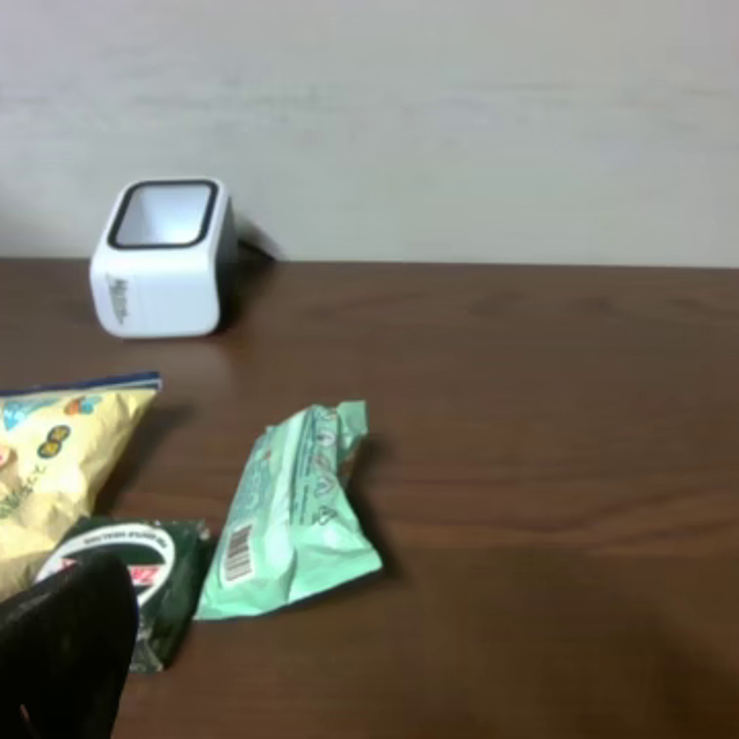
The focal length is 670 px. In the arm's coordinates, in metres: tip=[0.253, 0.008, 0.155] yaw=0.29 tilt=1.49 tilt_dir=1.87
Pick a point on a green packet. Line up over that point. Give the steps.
Green packet: pixel (296, 551)
Where the gripper would land: below the image
Error right in the image: about -0.072 m
Error up in the image: about 0.139 m
Image right, in the arm's axes = (cos(yaw), sin(yaw)) = (cos(0.29), sin(0.29)) = (0.958, 0.286)
Image up, in the arm's axes = (-sin(yaw), cos(yaw)) = (-0.286, 0.958)
Move = error right * image right + error up * image up = -0.072 * (0.958, 0.286) + 0.139 * (-0.286, 0.958) = (-0.109, 0.113) m
Goal = tip + move = (0.253, 0.008) + (-0.109, 0.113) = (0.144, 0.121) m
Distance to move = sqrt((-0.109)^2 + 0.113^2) = 0.157 m
Already lined up (within 0.02 m)? 0.157 >= 0.02, so no
